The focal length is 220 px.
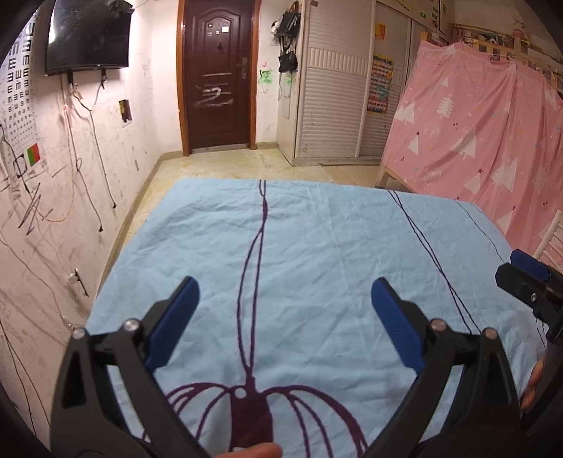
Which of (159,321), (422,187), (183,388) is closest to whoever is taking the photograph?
(159,321)

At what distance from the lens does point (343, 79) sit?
5.672 ft

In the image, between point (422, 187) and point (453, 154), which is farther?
point (422, 187)

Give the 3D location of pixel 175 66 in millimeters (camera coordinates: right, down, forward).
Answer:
(-1184, -1690, 1668)

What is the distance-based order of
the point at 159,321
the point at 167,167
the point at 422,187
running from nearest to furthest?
the point at 159,321 < the point at 422,187 < the point at 167,167

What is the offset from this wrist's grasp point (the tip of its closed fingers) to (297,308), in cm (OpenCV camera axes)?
(1.0, 3.3, 3.0)

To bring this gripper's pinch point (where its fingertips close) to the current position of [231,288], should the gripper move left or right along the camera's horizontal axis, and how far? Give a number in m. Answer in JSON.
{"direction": "left", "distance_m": 0.044}

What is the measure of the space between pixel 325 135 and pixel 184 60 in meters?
1.796

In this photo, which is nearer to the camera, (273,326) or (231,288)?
(273,326)

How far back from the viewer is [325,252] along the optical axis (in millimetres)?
213

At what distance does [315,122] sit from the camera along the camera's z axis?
6.443 feet

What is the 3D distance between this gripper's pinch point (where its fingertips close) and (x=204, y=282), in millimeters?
81

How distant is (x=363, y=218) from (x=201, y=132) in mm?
2537

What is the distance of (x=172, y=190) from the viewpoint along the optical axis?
0.290m

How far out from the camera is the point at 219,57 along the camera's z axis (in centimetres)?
180.6

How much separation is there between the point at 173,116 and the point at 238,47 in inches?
42.52

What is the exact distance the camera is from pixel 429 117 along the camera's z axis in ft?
4.033

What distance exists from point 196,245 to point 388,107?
8.678ft

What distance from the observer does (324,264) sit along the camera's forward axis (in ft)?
0.659

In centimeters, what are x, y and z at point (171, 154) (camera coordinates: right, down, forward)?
(-137.5, -82.3, 230.0)

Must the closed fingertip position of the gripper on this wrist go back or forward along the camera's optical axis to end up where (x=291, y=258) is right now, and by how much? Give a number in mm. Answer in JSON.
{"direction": "forward", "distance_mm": 73}

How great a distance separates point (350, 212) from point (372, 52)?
2.298 meters

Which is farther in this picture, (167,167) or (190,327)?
(167,167)

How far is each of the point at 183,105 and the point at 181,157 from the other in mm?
637

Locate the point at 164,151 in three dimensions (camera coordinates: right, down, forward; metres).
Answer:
(-1.467, -0.862, 2.256)

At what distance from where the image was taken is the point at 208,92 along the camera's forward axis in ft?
6.653

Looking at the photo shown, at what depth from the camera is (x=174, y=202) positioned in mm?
261
